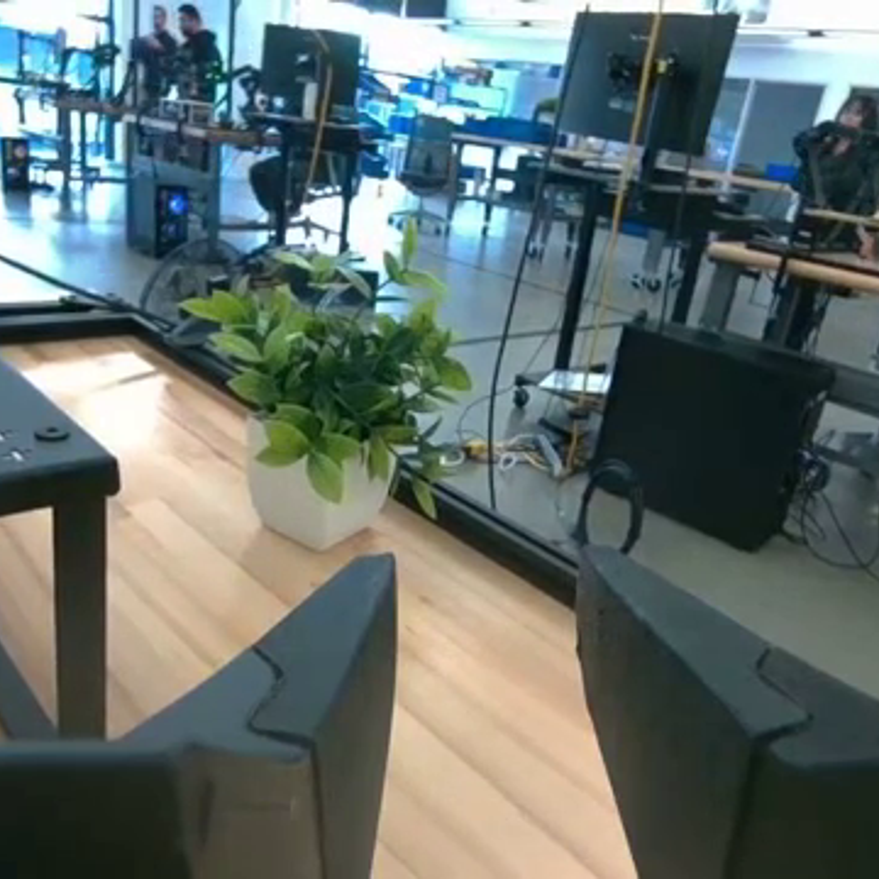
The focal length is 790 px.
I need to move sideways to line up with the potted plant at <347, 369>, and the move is five centimetres left.
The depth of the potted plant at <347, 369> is forty-one centimetres.
